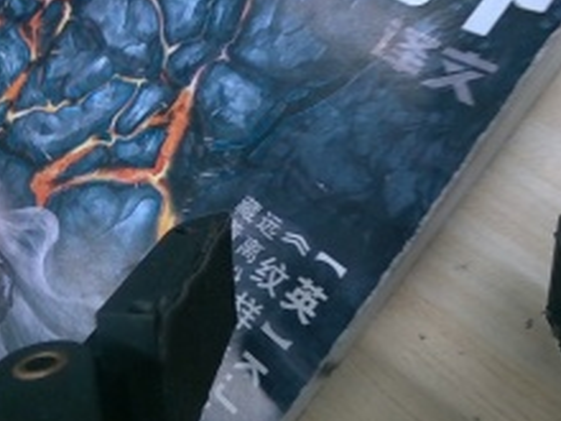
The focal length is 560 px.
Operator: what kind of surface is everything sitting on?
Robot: light wood, probably a table
Operator: Depth-wise, point <554, 294> or point <62, 289>: which comes first? Answer in a sentence.
Robot: Between point <554, 294> and point <62, 289>, the one that comes first in depth is point <554, 294>.
Operator: Is point <467, 162> less than 7.1 centimetres out from the lens? Answer yes or no.
Robot: No
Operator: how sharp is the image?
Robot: a bit soft and low-res
Operator: What distance separates the cover @ <126, 100> from the camera? Answer in a sentence.
Robot: In this image, the depth of the cover @ <126, 100> is roughly 14.2 centimetres.
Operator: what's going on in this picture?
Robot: a book or magazine with a dark blue cover, orange cracks and chinese text lies on a pale wooden surface, with black gripper parts in front of it.
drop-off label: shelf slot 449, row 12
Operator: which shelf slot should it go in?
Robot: slot 449
